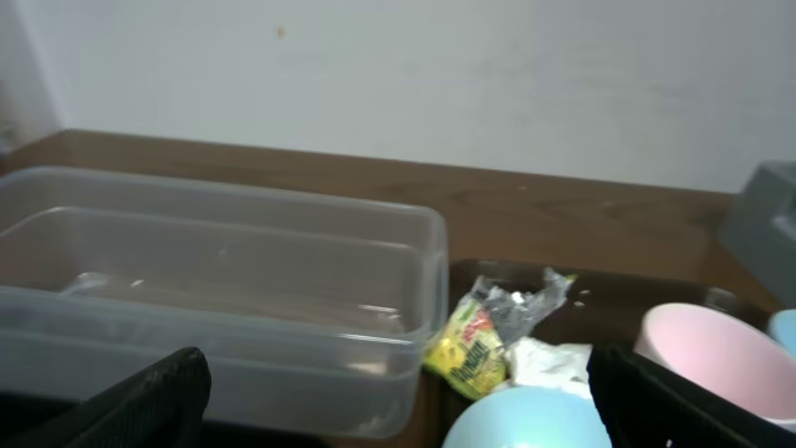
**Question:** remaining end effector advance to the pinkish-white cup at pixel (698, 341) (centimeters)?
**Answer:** About 11 cm

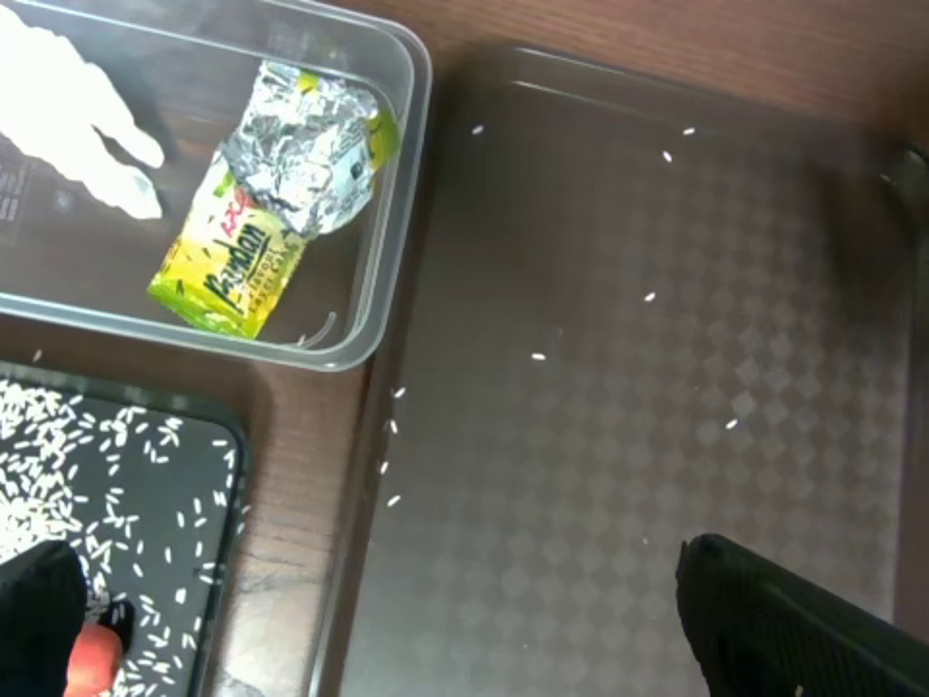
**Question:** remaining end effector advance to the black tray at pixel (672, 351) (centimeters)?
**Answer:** About 22 cm

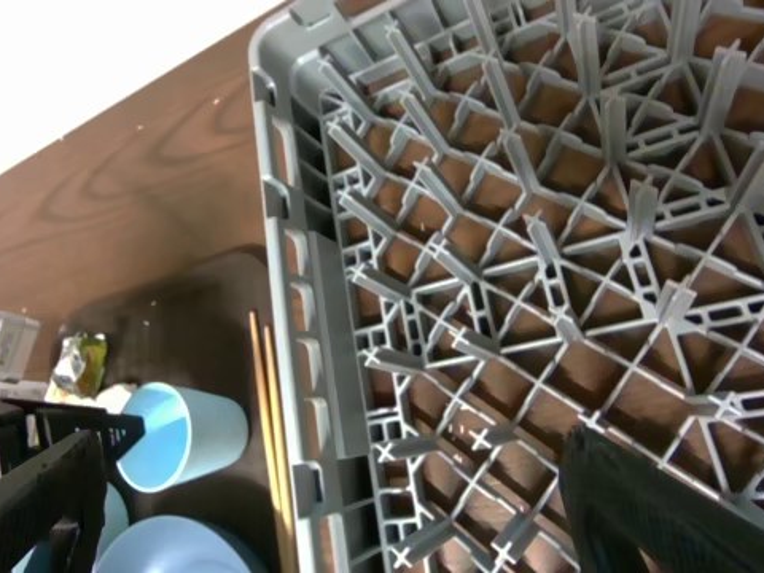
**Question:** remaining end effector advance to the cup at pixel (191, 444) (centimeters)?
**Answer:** About 21 cm

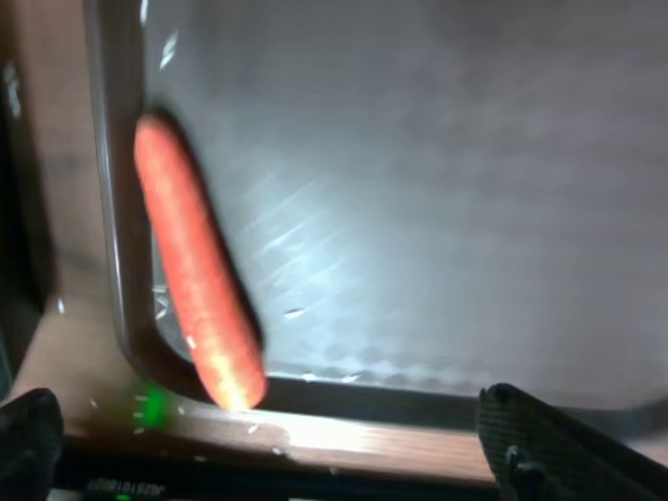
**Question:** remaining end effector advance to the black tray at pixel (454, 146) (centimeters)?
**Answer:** About 10 cm

